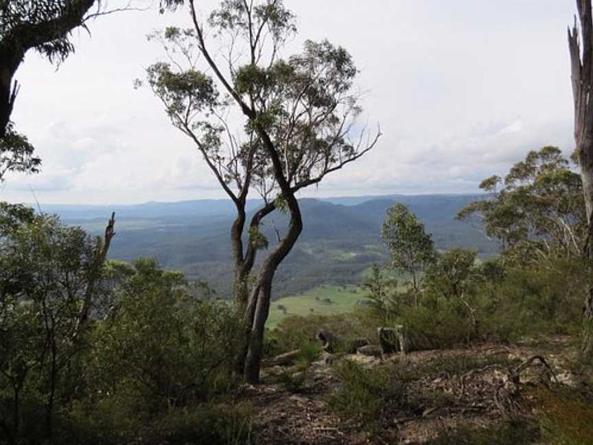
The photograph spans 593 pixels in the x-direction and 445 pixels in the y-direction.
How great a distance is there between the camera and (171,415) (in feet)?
20.4

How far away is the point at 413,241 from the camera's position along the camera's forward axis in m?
16.0

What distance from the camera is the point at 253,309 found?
31.4ft

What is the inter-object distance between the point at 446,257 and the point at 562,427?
42.2 feet

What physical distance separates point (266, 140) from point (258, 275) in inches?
116

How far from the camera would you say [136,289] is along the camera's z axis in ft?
22.1

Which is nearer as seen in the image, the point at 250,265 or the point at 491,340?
the point at 491,340

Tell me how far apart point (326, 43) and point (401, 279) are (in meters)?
10.8

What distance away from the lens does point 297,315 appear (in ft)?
75.5

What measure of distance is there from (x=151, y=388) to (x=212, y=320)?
1.40m

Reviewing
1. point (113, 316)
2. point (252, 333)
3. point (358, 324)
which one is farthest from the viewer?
point (358, 324)

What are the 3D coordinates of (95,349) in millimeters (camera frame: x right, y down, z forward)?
(-2800, 1760, 6168)

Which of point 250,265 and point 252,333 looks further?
point 250,265

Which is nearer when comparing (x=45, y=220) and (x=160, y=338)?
(x=45, y=220)

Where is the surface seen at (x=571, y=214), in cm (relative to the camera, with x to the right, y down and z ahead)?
(1479, -42, 2388)

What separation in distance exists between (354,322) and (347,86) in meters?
8.30

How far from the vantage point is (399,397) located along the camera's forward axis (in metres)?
6.11

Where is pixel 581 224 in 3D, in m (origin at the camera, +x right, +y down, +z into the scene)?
(14.28, 0.09, 22.22)

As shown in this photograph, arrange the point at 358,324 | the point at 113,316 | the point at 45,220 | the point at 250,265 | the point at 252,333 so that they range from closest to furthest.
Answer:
1. the point at 45,220
2. the point at 113,316
3. the point at 252,333
4. the point at 250,265
5. the point at 358,324

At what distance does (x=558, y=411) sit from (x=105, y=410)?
5.56m

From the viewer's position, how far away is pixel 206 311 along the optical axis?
7496mm

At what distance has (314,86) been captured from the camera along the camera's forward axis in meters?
12.0

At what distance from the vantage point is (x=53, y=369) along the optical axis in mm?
5465
